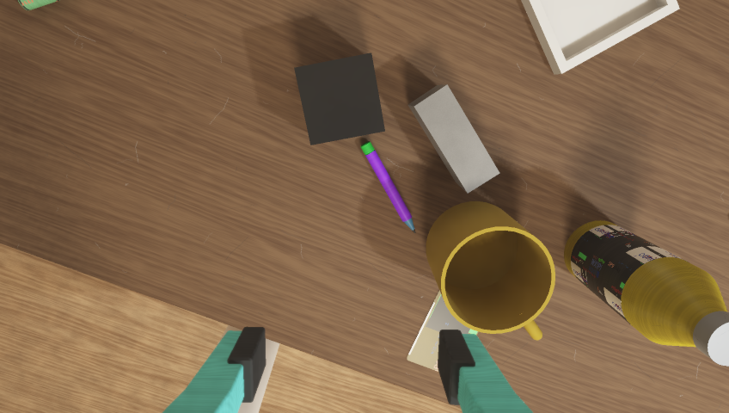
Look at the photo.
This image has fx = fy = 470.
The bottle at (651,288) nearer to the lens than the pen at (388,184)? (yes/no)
yes
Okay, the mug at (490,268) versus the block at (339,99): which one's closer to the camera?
the block
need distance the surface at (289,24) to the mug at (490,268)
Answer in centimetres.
28.3 centimeters
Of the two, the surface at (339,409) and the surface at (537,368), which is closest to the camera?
the surface at (537,368)
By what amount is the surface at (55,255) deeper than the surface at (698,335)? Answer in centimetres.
14.9 centimeters
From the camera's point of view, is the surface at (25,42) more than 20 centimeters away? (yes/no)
yes
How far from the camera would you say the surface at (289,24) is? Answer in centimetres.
39.6 centimeters
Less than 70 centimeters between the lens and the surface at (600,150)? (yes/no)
yes
